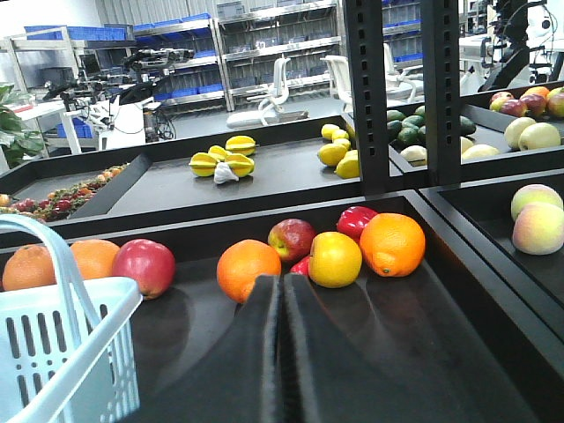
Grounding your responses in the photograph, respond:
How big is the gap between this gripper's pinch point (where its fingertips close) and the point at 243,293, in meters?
0.489

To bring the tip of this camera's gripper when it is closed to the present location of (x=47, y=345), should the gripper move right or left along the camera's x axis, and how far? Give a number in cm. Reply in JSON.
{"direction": "left", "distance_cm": 26.0}

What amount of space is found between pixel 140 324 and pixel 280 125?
39.07 inches

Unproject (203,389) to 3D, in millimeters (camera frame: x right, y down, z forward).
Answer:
(-12, 29, 66)

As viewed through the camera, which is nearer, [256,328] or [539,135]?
[256,328]

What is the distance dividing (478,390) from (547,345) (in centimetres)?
8.3

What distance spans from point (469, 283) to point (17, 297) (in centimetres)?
50.1

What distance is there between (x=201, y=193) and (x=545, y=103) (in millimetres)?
1034

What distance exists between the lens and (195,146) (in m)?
1.529

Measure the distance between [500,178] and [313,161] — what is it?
1.893 ft

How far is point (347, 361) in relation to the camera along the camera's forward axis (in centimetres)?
7.7

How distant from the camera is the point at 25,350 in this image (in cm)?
47.8

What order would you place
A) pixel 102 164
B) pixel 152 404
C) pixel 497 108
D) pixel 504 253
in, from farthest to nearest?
1. pixel 102 164
2. pixel 497 108
3. pixel 504 253
4. pixel 152 404

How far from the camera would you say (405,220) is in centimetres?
63.3

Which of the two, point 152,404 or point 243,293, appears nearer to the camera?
point 152,404

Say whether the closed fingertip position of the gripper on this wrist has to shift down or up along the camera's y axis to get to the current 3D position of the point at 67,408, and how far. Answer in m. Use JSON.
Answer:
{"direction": "down", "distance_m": 0.112}

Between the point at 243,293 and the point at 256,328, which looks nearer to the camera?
the point at 256,328

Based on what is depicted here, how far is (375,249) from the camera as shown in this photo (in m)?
0.614

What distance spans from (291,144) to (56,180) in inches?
32.11

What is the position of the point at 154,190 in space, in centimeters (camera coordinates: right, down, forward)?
(-36.7, -1.4, 123.2)

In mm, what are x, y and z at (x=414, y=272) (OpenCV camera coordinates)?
(188, 112, 643)

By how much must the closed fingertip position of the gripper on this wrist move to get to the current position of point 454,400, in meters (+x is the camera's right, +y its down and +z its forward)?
(0.160, 0.166, 0.304)

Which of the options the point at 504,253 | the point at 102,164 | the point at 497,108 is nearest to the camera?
the point at 504,253

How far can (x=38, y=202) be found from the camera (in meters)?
1.294

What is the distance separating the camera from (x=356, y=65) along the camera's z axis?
0.717m

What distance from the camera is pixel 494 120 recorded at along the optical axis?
1.313 metres

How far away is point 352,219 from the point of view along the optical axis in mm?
714
